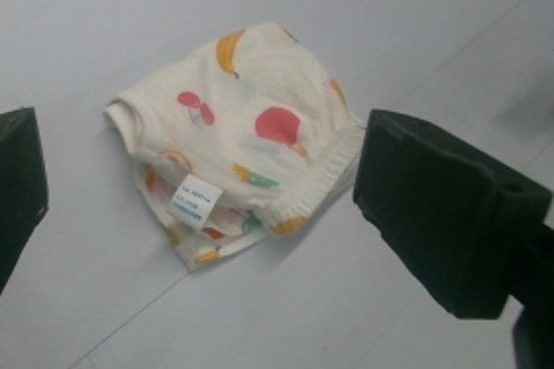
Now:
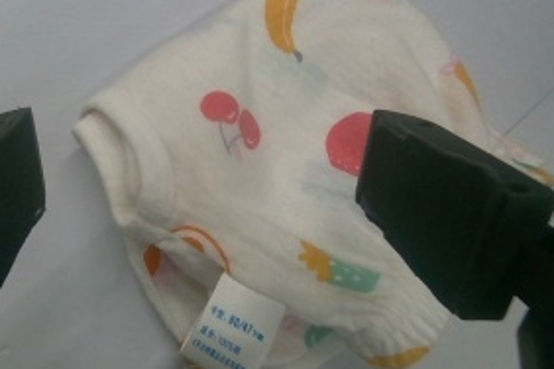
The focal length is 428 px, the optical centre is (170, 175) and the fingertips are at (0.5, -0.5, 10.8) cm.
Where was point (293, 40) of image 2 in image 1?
[233, 67]
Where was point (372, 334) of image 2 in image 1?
[272, 209]
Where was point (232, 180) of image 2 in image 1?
[196, 136]
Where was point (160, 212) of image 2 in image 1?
[154, 143]
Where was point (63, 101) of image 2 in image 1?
[100, 97]
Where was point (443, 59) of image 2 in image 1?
[323, 78]
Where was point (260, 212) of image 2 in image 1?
[213, 151]
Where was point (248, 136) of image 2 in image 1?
[206, 117]
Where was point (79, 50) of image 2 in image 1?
[107, 73]
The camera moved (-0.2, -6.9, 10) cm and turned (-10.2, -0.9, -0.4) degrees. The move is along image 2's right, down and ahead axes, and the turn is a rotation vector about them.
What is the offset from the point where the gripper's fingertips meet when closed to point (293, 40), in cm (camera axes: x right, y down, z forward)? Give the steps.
Same point in image 1: (233, 67)
Lens distortion: small
With the camera's turn undone = (233, 67) rotated by (10.2, 0.9, 0.4) degrees = (245, -19)
Parallax in y = -19 − 40 = -59 px
Pixels from centre = -19 − 175 = -194 px
Depth = (focal length × move down − pixels from centre × move ahead) ÷ parallax = (428 × (-6.9) − (-194) × 10) ÷ (-59) = (-2953.2 − (-1940)) ÷ (-59) = -1013.2 ÷ (-59) = 17.2 cm
Right of the camera = (x − centre x) × depth ÷ focal length = (293 − 170) × 17.2 ÷ 428 = 4.9 cm
Down from the camera = (y − centre y) × depth ÷ focal length = (40 − 175) × 17.2 ÷ 428 = -5.4 cm
Offset = (right, down, depth) − fingertips = (4.9, -5.4, 17.2) − (0.5, -0.5, 10.8) = (4.4, -4.9, 6.4) cm
Between the fingers? no
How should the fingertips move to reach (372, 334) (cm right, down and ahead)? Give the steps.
Same point in image 1: (272, 209)
Lens distortion: small
With the camera's turn undone = (272, 209) rotated by (10.2, 0.9, 0.4) degrees = (279, 133)
Parallax in y = 133 − 334 = -201 px
Pixels from centre = 133 − 175 = -42 px
Depth = (focal length × move down − pixels from centre × move ahead) ÷ parallax = (428 × (-6.9) − (-42) × 10) ÷ (-201) = (-2953.2 − (-420)) ÷ (-201) = -2533.2 ÷ (-201) = 12.6 cm
Right of the camera = (x − centre x) × depth ÷ focal length = (372 − 170) × 12.6 ÷ 428 = 5.9 cm
Down from the camera = (y − centre y) × depth ÷ focal length = (334 − 175) × 12.6 ÷ 428 = 4.7 cm
Offset = (right, down, depth) − fingertips = (5.9, 4.7, 12.6) − (0.5, -0.5, 10.8) = (5.4, 5.2, 1.8) cm
Between the fingers? no
